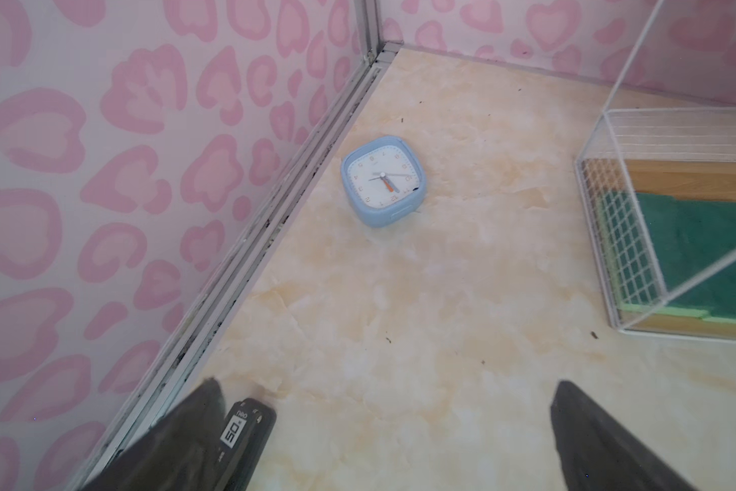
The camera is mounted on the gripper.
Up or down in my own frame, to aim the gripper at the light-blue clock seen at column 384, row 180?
Down
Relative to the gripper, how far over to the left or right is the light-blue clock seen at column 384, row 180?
Left by 0.003 m
